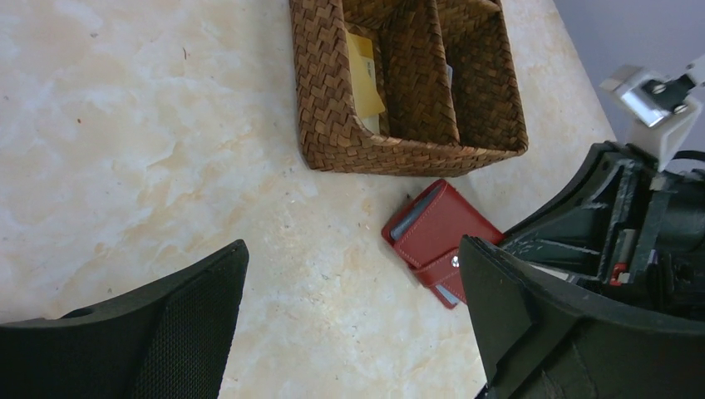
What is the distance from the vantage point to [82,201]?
21.1cm

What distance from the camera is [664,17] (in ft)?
1.77

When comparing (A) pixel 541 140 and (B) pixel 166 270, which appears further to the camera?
(A) pixel 541 140

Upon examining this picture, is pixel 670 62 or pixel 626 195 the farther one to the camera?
pixel 670 62

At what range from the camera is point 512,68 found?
0.34 meters

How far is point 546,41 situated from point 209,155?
0.54 metres

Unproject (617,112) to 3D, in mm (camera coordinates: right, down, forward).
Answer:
(458, -154, 628)

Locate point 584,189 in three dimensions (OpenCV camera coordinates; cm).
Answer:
(17.6, -0.8, 27.8)

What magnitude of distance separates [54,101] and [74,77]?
20 millimetres

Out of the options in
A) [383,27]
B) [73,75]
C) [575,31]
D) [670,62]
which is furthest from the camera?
[575,31]

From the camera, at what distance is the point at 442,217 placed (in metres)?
0.31

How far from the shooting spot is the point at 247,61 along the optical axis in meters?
0.28

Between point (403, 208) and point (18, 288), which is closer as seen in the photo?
point (18, 288)

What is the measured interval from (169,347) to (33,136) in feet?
0.66

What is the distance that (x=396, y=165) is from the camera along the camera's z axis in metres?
0.29

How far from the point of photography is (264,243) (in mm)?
262

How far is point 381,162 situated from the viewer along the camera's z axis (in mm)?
282

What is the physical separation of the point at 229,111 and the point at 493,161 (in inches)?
9.08

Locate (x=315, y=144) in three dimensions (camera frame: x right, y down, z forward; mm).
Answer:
(-32, -41, 270)

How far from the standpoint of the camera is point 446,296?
327 mm

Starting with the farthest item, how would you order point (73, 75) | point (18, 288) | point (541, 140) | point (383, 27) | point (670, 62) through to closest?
point (670, 62) → point (541, 140) → point (383, 27) → point (73, 75) → point (18, 288)

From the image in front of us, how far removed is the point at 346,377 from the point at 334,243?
103mm

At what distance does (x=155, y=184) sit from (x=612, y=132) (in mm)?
681
